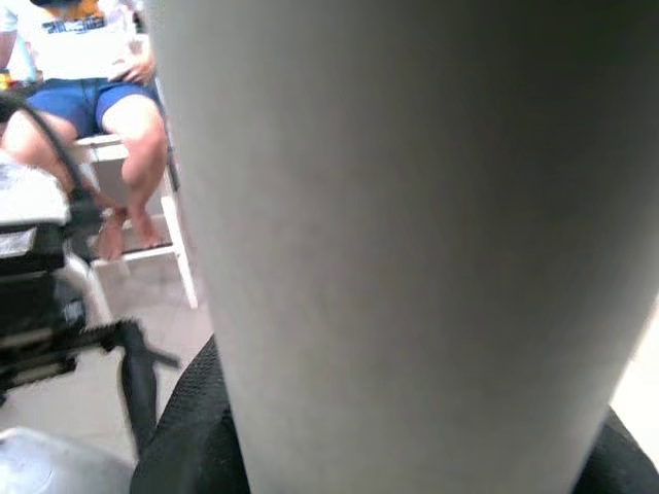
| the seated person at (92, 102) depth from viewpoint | 1.089 meters |
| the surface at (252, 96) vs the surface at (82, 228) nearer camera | the surface at (252, 96) |
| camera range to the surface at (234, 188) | 0.047 meters |
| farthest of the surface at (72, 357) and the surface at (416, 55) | the surface at (72, 357) |
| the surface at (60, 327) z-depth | 0.193 meters |
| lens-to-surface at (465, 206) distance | 0.041 meters |
